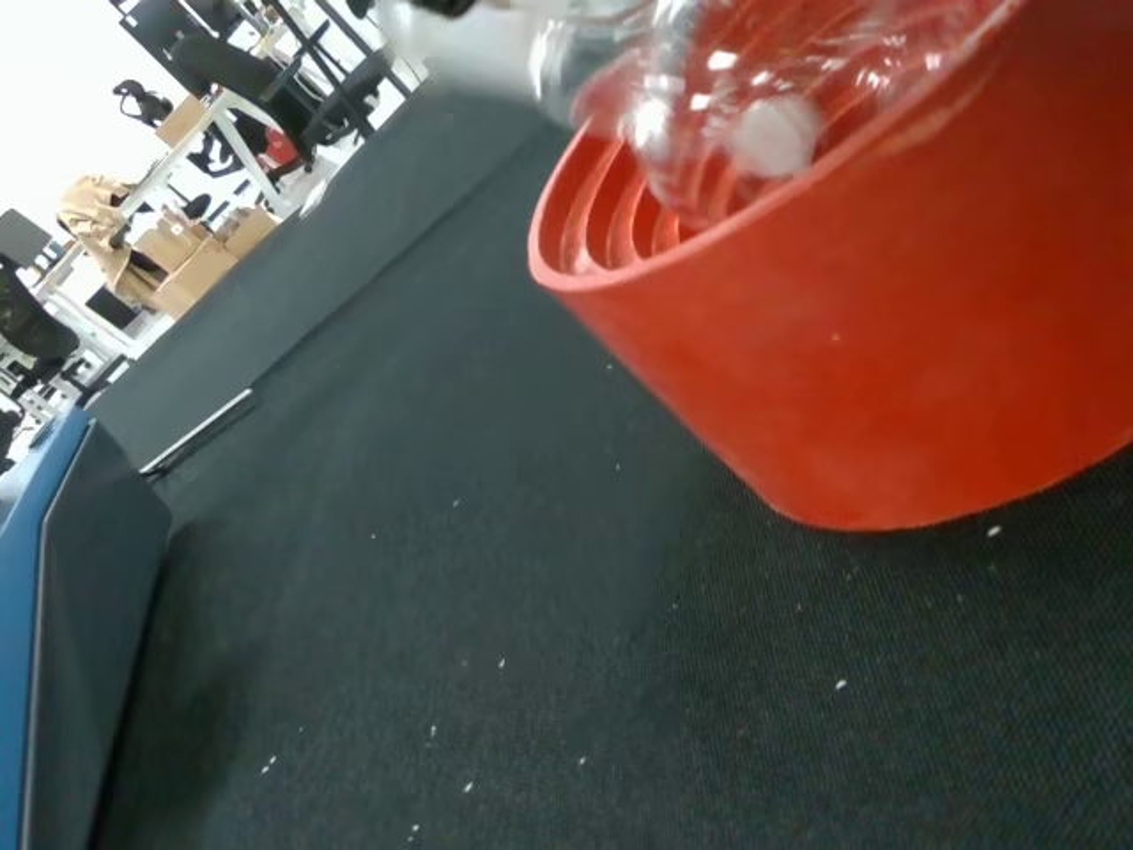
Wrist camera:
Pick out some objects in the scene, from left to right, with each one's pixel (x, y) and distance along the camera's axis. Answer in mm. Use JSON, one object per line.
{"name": "black computer monitor", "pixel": [22, 241], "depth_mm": 4729}
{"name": "black office chair", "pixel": [25, 324], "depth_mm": 4689}
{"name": "white desk", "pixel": [87, 324], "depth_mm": 4954}
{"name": "cardboard box", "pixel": [133, 285], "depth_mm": 4533}
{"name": "cardboard box", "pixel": [174, 239], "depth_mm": 4253}
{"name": "cardboard box", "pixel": [183, 119], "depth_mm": 4112}
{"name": "cardboard box", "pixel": [211, 261], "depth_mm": 4229}
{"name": "cardboard box", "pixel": [252, 227], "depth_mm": 4264}
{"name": "black office chair", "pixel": [308, 121], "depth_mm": 3675}
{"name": "red plastic basket", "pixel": [932, 321], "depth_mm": 117}

